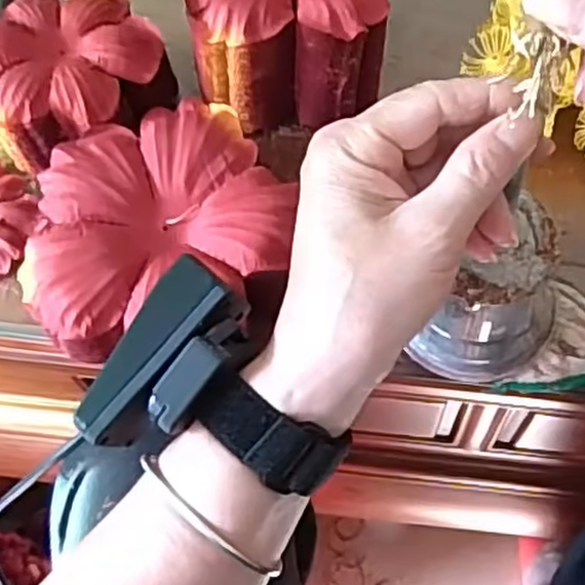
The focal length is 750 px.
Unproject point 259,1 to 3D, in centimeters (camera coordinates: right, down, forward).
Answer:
(-1.7, -15.2, 39.3)

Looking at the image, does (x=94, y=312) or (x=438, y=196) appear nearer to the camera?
(x=438, y=196)

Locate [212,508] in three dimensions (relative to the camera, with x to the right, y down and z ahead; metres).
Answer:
(-0.026, 0.072, 0.258)

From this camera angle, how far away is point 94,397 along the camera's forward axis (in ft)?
0.886

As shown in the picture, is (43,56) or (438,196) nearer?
(438,196)

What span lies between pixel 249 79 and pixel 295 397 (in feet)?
0.738

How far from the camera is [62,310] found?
0.359 meters

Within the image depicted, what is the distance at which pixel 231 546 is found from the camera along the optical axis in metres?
0.264

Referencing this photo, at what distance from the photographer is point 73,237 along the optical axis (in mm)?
364

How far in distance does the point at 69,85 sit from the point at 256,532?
262 millimetres

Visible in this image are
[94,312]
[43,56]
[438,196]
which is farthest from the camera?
[43,56]

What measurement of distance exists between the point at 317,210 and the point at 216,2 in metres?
0.186

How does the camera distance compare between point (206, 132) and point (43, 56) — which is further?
point (43, 56)

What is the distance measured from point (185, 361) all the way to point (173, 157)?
0.510 feet

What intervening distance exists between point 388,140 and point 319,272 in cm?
5.3

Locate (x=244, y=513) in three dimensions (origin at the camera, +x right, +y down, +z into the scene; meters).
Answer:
(-0.016, 0.075, 0.262)

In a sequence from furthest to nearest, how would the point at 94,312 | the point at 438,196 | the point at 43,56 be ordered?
1. the point at 43,56
2. the point at 94,312
3. the point at 438,196

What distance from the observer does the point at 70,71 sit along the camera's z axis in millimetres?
416

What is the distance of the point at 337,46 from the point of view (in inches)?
15.69

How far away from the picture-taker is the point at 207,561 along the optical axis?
26.1 cm

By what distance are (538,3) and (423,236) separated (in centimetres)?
8.2

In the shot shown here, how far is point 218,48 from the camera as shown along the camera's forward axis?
40.1 cm

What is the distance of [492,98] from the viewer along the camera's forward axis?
26.7cm
